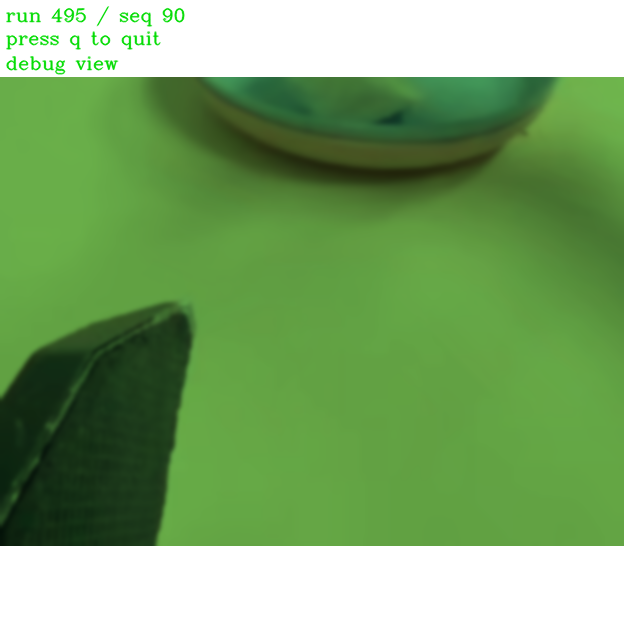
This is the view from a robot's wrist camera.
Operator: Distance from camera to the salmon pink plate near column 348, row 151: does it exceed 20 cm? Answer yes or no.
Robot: Yes
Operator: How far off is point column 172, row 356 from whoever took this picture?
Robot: 9.7 cm
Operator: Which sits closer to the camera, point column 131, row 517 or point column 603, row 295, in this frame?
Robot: Point column 131, row 517
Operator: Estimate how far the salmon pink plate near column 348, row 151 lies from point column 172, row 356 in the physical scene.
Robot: 23.6 cm
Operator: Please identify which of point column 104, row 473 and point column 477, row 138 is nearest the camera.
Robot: Point column 104, row 473
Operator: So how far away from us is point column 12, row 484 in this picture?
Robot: 6.3 cm
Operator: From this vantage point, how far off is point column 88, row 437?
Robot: 7.3 cm
